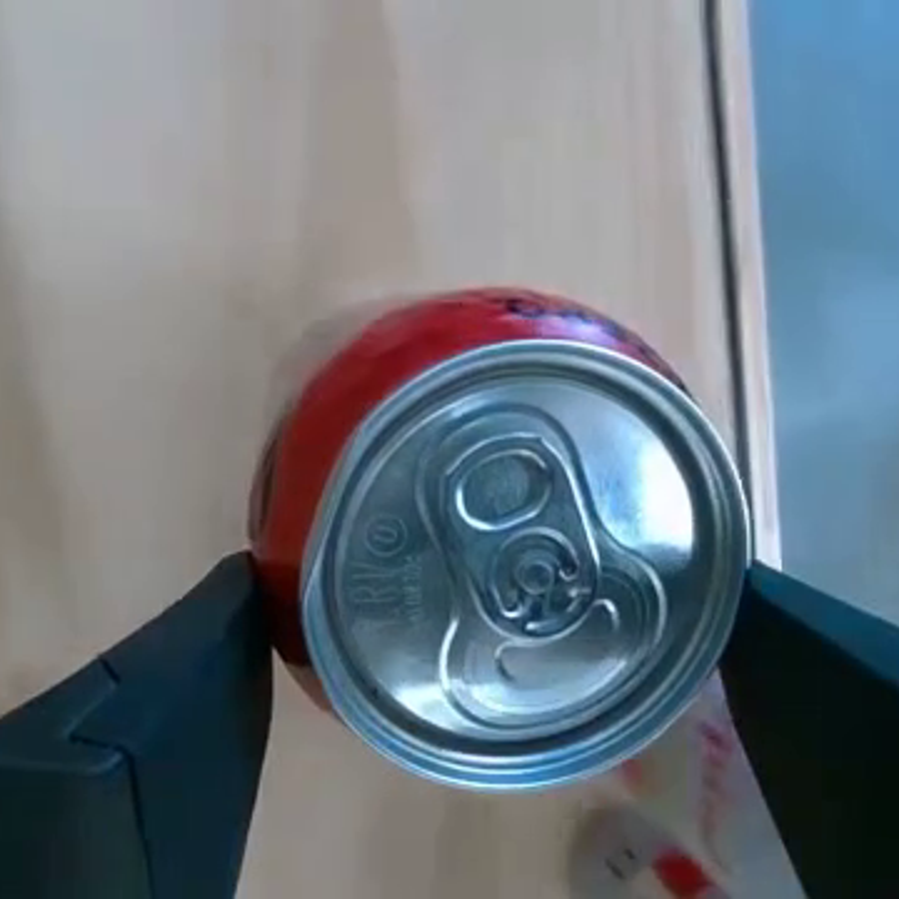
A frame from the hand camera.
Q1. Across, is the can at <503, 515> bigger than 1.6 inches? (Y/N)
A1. Y

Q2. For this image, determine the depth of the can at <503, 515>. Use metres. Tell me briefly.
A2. The camera sees the can at <503, 515> at a depth of 0.089 metres.

